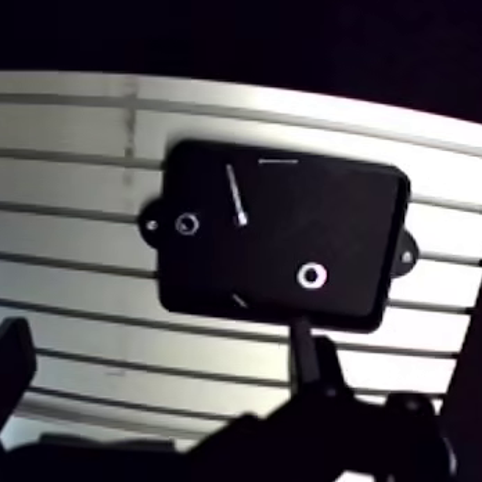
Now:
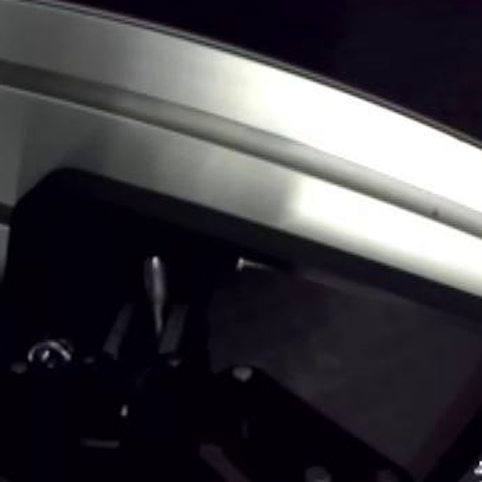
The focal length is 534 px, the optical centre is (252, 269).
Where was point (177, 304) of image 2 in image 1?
[240, 186]
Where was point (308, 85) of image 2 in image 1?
[273, 89]
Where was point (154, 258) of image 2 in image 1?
[228, 166]
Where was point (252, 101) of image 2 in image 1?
[254, 100]
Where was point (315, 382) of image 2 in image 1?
[307, 218]
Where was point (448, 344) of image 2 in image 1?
[364, 187]
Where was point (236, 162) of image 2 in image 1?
[253, 125]
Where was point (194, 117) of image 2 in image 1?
[233, 111]
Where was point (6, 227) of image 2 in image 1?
[160, 172]
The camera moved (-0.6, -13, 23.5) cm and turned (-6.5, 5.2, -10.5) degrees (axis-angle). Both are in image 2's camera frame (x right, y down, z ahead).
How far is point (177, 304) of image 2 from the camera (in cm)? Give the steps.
Match in image 1: (240, 186)
Lens distortion: small
With the camera's turn undone = (240, 186) rotated by (6.5, -5.2, 10.5) degrees = (212, 117)
Parallax in y = 117 - 304 = -187 px
Pixels from centre = 117 - 269 = -152 px
Depth = (focal length * move down - pixels from centre * move ahead) / parallax = (534 * (-13) - (-152) * 23.5) / (-187) = (-6942 - (-3572)) / (-187) = -3370 / (-187) = 18.0 cm
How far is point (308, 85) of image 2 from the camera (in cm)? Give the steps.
Match in image 1: (273, 89)
Lens distortion: too large to triangulate
Estimated depth ≈ 15.2 cm
